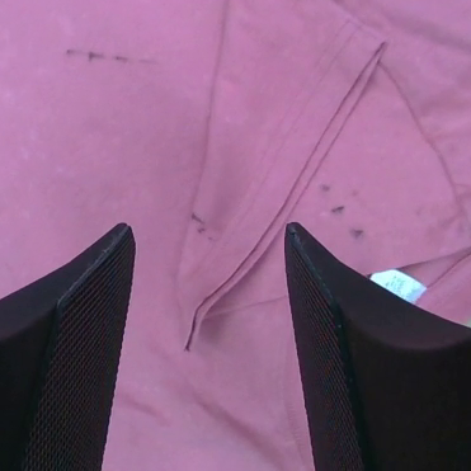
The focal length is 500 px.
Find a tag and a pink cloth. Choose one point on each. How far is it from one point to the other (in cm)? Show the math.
Tag: pixel (405, 283), depth ≈ 25.5 cm
Pink cloth: pixel (202, 55), depth ≈ 27.4 cm
Difference in the image plane ≈ 16.1 cm
Depth difference = 27.4 − 25.5 = 1.9 cm
Straight-line distance = √(difference in the image plane² + depth difference²) = √(16.1² + 1.9²) = 16.2 cm
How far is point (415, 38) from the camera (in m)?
0.26
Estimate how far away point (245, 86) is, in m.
0.27
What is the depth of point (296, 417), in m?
0.27
